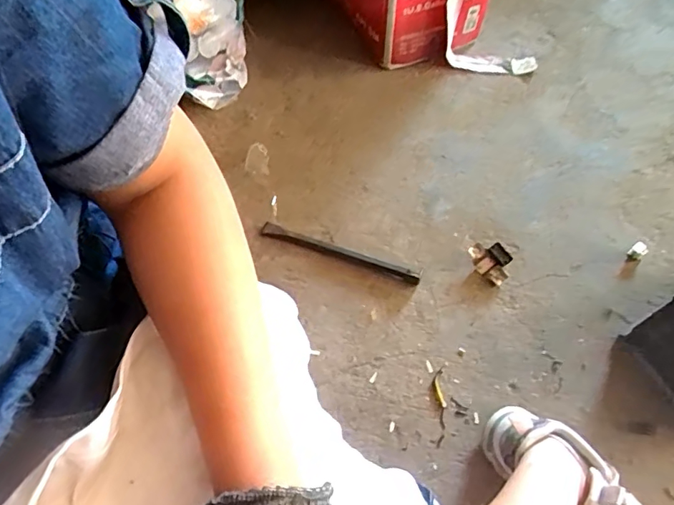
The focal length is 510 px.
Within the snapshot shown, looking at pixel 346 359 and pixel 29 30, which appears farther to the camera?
pixel 346 359

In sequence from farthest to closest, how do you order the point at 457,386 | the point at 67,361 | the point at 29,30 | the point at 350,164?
the point at 350,164, the point at 457,386, the point at 67,361, the point at 29,30

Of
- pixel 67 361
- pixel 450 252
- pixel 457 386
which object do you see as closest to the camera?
pixel 67 361

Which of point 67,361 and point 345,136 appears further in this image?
point 345,136

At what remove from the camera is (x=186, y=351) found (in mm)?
289

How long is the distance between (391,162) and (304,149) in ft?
0.552

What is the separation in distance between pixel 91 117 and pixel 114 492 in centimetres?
22.7

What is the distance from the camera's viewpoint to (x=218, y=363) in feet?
0.929

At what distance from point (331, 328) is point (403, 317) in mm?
111

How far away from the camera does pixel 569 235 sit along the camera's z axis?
814 millimetres

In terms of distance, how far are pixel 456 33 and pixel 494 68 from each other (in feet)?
0.340

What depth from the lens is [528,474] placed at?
52.0cm

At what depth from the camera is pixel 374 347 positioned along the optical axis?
2.470 feet

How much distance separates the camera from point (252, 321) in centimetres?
30.2

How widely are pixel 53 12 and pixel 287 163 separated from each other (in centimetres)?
74.1

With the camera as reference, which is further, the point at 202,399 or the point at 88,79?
the point at 202,399

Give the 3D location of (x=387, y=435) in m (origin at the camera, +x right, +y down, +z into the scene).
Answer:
(0.069, 0.250, 0.691)

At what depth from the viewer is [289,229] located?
844 mm

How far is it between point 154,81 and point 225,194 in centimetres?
9.3

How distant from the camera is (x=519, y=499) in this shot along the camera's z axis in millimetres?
464

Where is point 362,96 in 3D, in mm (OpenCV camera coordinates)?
(53, -325, 1054)

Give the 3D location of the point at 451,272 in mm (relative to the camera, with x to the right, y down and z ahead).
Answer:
(179, 32, 794)

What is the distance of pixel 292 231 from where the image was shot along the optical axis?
0.842 meters
